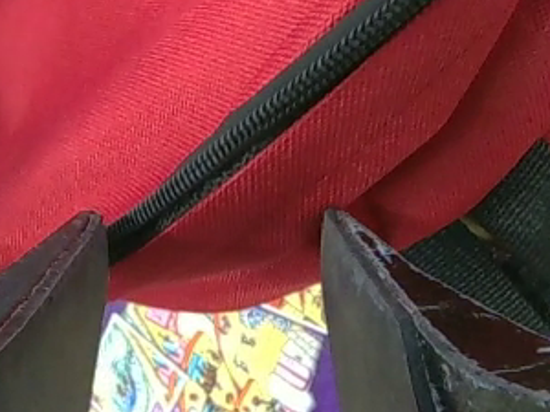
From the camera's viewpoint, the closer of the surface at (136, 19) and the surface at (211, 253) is the surface at (211, 253).
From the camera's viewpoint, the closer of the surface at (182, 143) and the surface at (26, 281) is the surface at (26, 281).
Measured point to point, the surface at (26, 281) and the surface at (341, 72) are 6.7 cm apart.
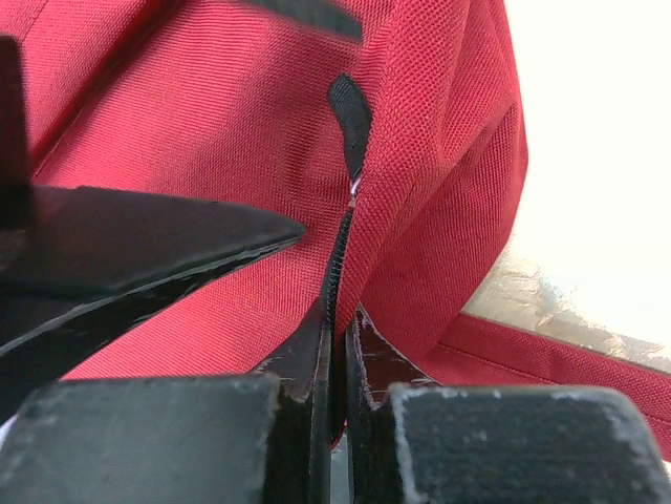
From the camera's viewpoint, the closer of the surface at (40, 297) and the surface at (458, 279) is the surface at (40, 297).
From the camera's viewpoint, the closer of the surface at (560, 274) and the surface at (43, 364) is the surface at (43, 364).
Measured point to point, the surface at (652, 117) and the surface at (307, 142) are 13.0 cm apart.
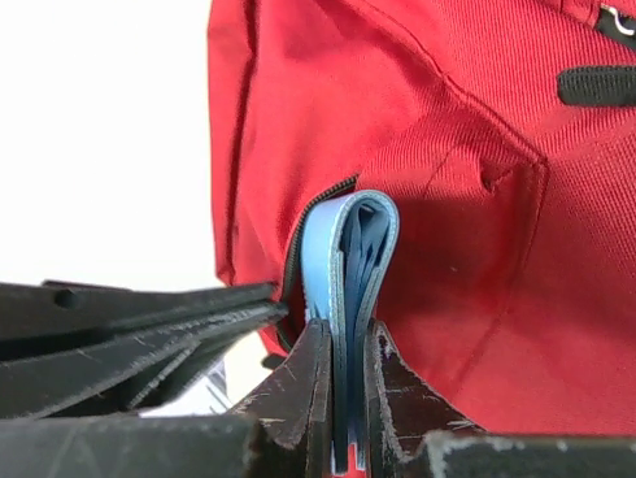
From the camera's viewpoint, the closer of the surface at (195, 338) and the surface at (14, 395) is the surface at (14, 395).
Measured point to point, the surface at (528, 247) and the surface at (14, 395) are 18.0 cm apart.
